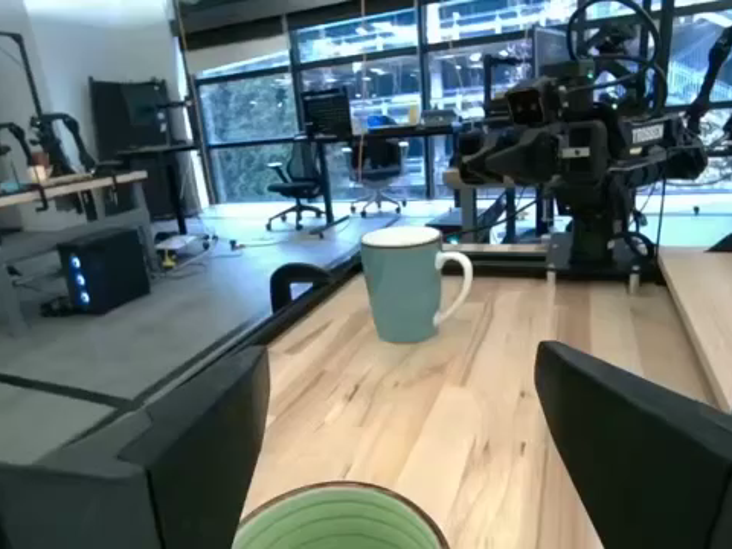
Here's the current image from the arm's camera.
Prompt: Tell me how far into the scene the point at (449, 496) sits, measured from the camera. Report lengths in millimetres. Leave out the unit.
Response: 334

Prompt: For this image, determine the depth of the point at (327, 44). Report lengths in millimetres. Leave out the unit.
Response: 4683

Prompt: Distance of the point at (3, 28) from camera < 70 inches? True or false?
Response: False

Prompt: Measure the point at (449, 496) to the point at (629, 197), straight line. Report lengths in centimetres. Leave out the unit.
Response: 50.7

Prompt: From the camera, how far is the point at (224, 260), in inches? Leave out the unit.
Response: 167.8

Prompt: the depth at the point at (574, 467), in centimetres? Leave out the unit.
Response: 9.2

